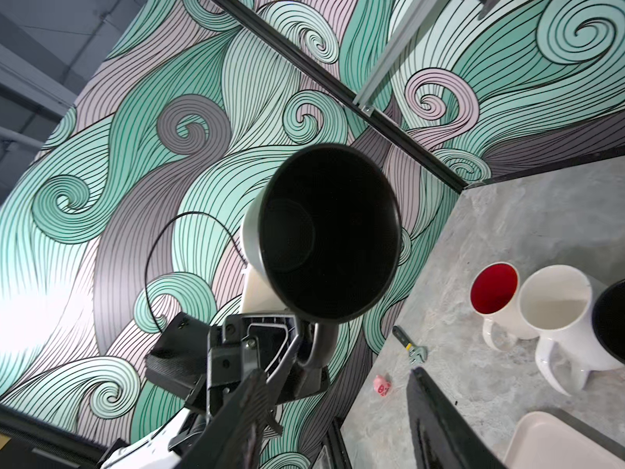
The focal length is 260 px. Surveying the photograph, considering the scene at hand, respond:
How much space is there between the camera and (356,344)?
0.76 metres

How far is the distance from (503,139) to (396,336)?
0.50m

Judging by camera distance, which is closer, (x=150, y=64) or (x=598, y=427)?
(x=598, y=427)

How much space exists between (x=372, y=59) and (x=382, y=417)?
747 mm

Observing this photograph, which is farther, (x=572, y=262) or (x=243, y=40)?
(x=243, y=40)

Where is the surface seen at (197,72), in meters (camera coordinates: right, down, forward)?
(-0.288, -0.384, 0.689)

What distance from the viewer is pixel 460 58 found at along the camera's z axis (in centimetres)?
45.6

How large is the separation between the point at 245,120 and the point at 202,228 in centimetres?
28.4

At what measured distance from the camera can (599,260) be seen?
0.34 m

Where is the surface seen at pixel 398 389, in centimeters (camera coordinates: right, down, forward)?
(19.1, 31.8, 57.0)

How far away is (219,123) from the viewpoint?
0.70 metres

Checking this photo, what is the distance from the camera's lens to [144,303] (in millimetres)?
684

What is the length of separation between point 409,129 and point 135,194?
0.72m

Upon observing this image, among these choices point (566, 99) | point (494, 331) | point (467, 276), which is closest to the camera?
point (494, 331)

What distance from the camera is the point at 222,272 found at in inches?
27.81

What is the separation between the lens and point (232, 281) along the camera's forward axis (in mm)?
710

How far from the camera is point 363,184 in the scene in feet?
0.53

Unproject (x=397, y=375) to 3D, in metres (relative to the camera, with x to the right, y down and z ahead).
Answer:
(0.198, 0.302, 0.597)

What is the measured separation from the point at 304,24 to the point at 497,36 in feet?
1.38

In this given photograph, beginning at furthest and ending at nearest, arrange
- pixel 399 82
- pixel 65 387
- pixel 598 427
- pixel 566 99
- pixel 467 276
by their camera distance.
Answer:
pixel 65 387
pixel 399 82
pixel 467 276
pixel 566 99
pixel 598 427

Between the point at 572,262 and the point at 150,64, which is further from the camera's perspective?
the point at 150,64

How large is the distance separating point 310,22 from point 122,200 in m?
0.59

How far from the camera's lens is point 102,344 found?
674 mm
